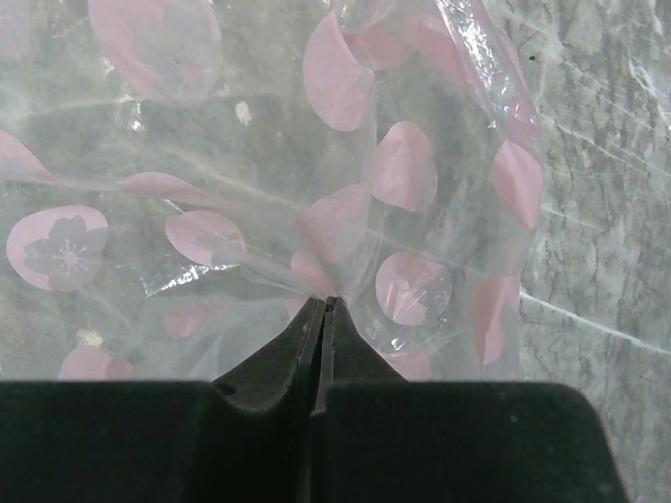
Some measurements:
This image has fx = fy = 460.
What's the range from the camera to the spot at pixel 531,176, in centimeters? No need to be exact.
About 20 cm
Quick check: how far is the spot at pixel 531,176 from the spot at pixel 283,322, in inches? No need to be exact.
About 5 in
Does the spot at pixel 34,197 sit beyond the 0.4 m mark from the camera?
No
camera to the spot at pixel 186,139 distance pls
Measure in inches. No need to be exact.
About 7 in
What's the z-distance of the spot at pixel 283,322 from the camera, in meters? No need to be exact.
About 0.19 m
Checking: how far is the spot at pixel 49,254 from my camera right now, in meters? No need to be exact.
About 0.17 m
